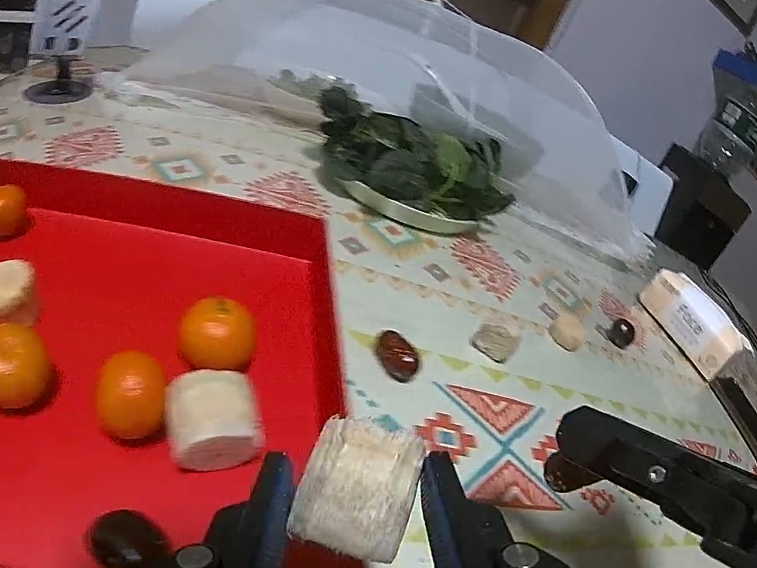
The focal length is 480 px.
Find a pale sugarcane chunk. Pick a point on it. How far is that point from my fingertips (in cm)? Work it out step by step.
Where the fingertips would meet: at (357, 465), depth ≈ 13.1 cm
Pale sugarcane chunk: at (355, 491), depth ≈ 10.6 cm
Forward = object depth − fingertip depth = 10.6 − 13.1 = -2.5 cm
Right of the fingertips ≈ 0.0 cm
Down from the fingertips ≈ 0.0 cm
Straight-line distance = √(forward² + right² + down²) = √((-2.5)² + 0.0² + 0.0²) = 2.5 cm
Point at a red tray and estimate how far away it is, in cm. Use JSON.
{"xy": [207, 218], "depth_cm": 28.2}
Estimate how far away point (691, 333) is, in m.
0.460
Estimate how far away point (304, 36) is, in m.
0.494
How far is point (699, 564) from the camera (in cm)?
24.5
